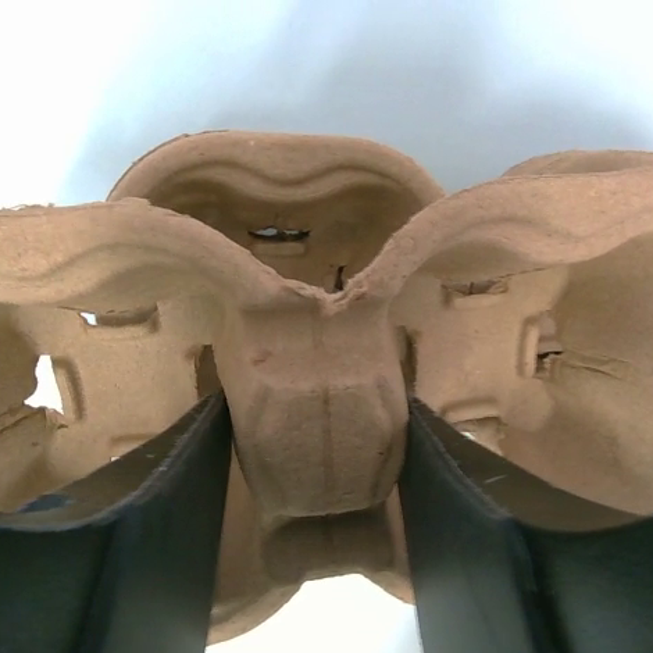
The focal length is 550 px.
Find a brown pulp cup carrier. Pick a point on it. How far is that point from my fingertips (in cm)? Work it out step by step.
Where the fingertips would meet: at (311, 399), depth ≈ 14.9 cm
Brown pulp cup carrier: at (561, 302), depth ≈ 16.5 cm
Ahead = object depth − fingertip depth = 16.5 − 14.9 = 1.6 cm
Right of the fingertips ≈ 7.6 cm
Down from the fingertips ≈ -2.8 cm
Straight-line distance = √(ahead² + right² + down²) = √(1.6² + 7.6² + (-2.8)²) = 8.3 cm
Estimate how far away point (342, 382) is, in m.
0.115
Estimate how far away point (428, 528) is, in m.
0.102
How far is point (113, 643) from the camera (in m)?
0.067
